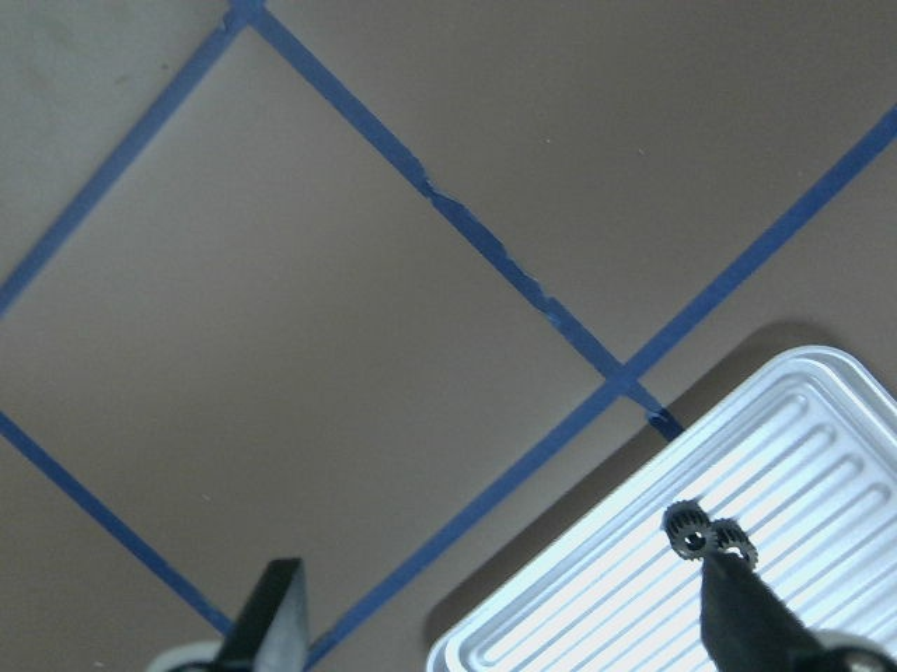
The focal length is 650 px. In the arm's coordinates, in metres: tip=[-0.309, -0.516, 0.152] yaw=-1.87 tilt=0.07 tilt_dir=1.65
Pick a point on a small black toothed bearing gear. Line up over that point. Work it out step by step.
Small black toothed bearing gear: pixel (687, 524)
Spot straight below the gripper: (498, 412)
Error right in the image ≈ 0.087 m
Error up in the image ≈ -0.051 m
Image right, in the arm's axes = (cos(yaw), sin(yaw)) = (cos(-1.87), sin(-1.87)) = (-0.295, -0.956)
Image up, in the arm's axes = (-sin(yaw), cos(yaw)) = (0.956, -0.295)
Move = error right × image right + error up × image up = 0.087 × (-0.295, -0.956) + (-0.051) × (0.956, -0.295) = (-0.074, -0.068) m
Target = tip + move = (-0.309, -0.516) + (-0.074, -0.068) = (-0.383, -0.584) m
Distance to move = √((-0.074)² + (-0.068)²) = 0.100 m
Lined up already (within 0.02 m)? 0.100 ≥ 0.02, so no
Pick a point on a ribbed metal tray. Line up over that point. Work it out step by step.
Ribbed metal tray: pixel (792, 455)
Spot straight below the gripper: (498, 412)
Error right in the image ≈ 0.136 m
Error up in the image ≈ -0.021 m
Image right, in the arm's axes = (cos(yaw), sin(yaw)) = (cos(-1.87), sin(-1.87)) = (-0.295, -0.956)
Image up, in the arm's axes = (-sin(yaw), cos(yaw)) = (0.956, -0.295)
Move = error right × image right + error up × image up = 0.136 × (-0.295, -0.956) + (-0.021) × (0.956, -0.295) = (-0.060, -0.124) m
Target = tip + move = (-0.309, -0.516) + (-0.060, -0.124) = (-0.369, -0.640) m
Distance to move = √((-0.060)² + (-0.124)²) = 0.138 m
Lined up already (within 0.02 m)? 0.138 ≥ 0.02, so no
